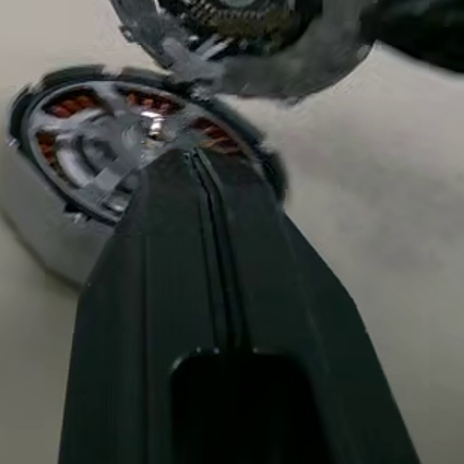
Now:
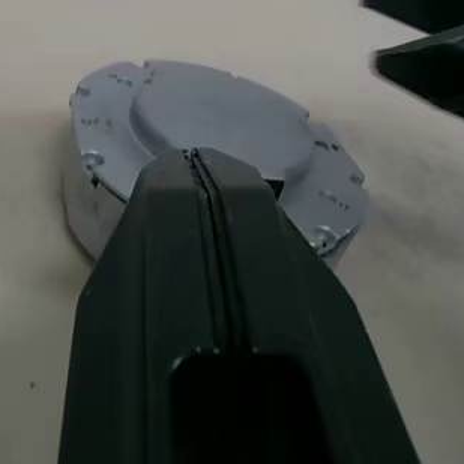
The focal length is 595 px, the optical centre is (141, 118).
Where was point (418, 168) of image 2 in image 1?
[372, 172]
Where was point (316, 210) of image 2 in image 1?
hidden
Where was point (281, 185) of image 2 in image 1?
hidden
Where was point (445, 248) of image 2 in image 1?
[398, 255]
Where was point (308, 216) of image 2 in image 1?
hidden
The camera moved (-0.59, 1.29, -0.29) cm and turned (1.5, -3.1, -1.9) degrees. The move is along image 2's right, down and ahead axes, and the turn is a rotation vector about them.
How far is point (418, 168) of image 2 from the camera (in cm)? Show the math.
In image 1: (372, 172)
Lens distortion: small
Corrected for the turn = (372, 172) rotated by (-1.5, 3.1, 1.9) degrees = (408, 198)
Shift in y = 198 − 168 = 30 px
Pixels from centre = 198 − 118 = 80 px
Depth = (focal length × move down − pixels from centre × move ahead) / shift = (595 × 1.29 − 80 × (-0.29)) / 30 = (767.55 − (-23.2)) / 30 = 790.75 / 30 = 26.4 cm
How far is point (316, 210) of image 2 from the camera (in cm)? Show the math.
In image 1: hidden, so can't triangulate
Depth by eye ≈ 15.3 cm
